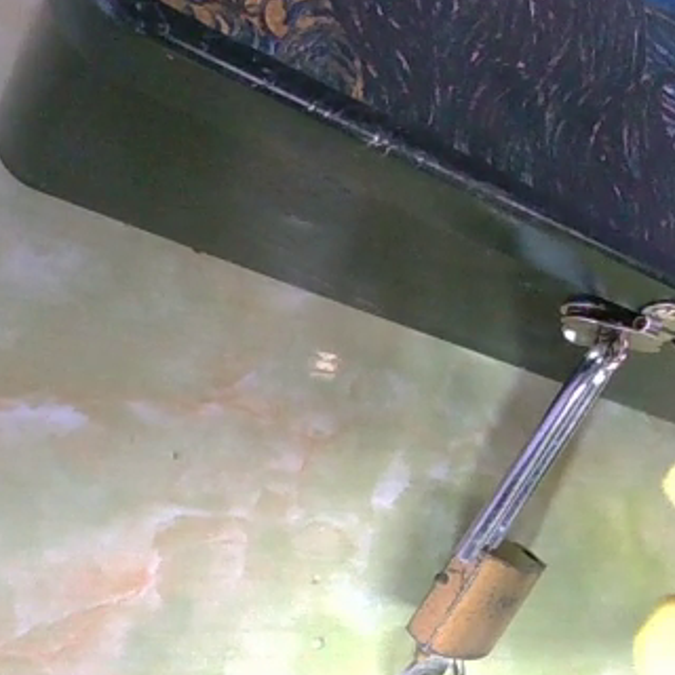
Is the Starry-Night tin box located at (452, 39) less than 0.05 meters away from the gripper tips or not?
No.
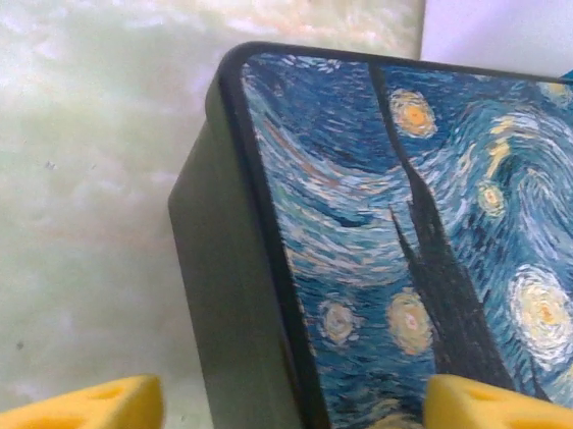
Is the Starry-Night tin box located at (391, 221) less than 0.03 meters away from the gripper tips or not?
No.
